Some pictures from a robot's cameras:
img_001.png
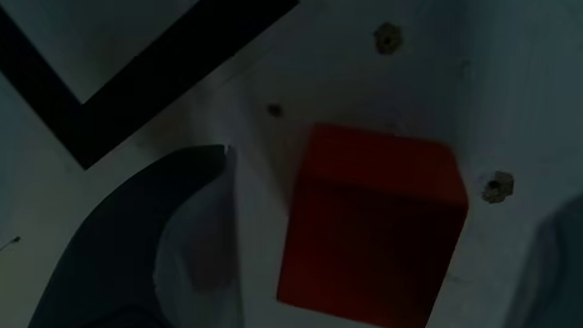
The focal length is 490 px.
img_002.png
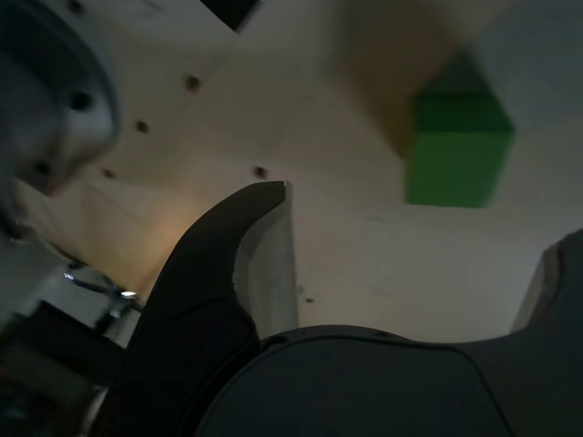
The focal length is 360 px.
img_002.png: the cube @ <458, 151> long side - 2.2 inches
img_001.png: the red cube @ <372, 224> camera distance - 4.3 inches
